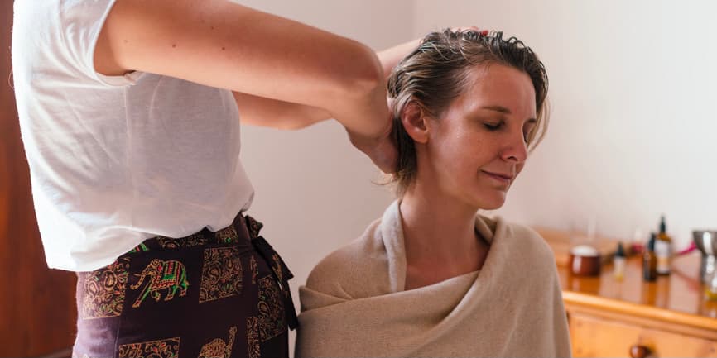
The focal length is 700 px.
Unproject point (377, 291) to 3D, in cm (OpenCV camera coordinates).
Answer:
(3, 20, 127)

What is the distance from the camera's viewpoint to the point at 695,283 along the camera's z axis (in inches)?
85.2

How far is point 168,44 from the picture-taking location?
2.44ft

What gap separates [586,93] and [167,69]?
2149mm

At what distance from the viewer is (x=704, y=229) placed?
7.84 ft

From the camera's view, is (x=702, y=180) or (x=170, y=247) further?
(x=702, y=180)

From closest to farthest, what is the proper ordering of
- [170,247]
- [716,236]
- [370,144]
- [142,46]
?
[142,46] < [170,247] < [370,144] < [716,236]

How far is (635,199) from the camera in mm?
2574

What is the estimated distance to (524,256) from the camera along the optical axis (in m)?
1.39

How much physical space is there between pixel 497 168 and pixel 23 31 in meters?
0.77

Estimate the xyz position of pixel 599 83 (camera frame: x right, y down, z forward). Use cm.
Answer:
(89, -35, 260)

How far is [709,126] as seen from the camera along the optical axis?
2389 mm

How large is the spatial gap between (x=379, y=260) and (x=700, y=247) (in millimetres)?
1311

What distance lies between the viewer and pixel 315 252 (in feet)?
8.52

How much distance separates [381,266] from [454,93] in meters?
0.34

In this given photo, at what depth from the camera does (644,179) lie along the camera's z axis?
2547 mm

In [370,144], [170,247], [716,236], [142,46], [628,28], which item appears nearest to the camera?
[142,46]

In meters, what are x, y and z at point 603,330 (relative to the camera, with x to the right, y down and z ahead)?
(0.71, 0.44, 2.04)

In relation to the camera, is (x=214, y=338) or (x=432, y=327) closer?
(x=214, y=338)

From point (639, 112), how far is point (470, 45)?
147 cm

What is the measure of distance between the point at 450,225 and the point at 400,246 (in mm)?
118

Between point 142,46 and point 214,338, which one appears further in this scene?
point 214,338

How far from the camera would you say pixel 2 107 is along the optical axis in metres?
1.81
